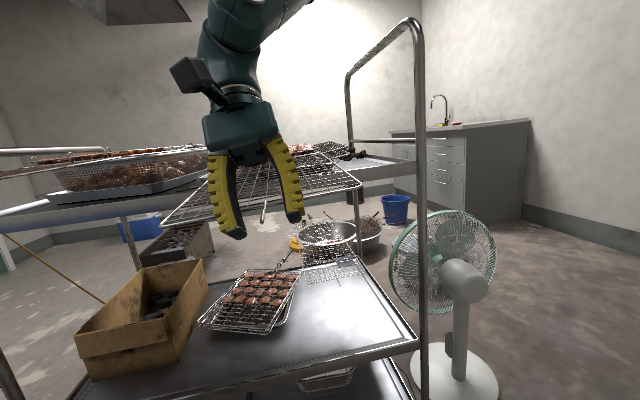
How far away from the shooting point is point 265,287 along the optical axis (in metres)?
0.953

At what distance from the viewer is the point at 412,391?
3.148 feet

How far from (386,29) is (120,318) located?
389.8 centimetres

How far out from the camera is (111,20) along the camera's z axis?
6.764ft

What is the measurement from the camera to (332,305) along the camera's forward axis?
0.888 meters

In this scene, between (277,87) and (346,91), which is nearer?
(346,91)

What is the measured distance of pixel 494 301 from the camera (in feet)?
4.529

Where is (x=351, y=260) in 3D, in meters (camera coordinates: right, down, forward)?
(0.143, 0.274, 1.173)

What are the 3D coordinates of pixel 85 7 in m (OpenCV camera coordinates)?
(-1.664, -1.366, 1.835)

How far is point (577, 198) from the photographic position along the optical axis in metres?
1.916

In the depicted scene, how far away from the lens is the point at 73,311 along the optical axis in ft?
5.711

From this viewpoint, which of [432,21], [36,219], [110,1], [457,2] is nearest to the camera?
[36,219]

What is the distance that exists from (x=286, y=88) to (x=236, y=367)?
3204 mm

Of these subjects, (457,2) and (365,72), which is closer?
(457,2)

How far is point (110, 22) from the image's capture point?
207.1 cm

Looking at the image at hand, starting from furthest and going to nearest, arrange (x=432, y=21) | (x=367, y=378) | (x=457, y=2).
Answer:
(x=432, y=21) > (x=457, y=2) > (x=367, y=378)

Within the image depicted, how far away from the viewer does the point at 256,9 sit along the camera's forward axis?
27.9cm

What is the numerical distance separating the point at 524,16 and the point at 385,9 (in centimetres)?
172.0

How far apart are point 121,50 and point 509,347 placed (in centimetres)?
421.2

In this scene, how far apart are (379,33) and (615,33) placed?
2.330 metres

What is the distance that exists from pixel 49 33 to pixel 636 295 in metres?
5.228

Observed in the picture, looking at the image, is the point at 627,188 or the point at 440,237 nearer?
the point at 440,237

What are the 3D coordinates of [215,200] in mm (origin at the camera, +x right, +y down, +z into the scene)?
(-106, 1, 263)
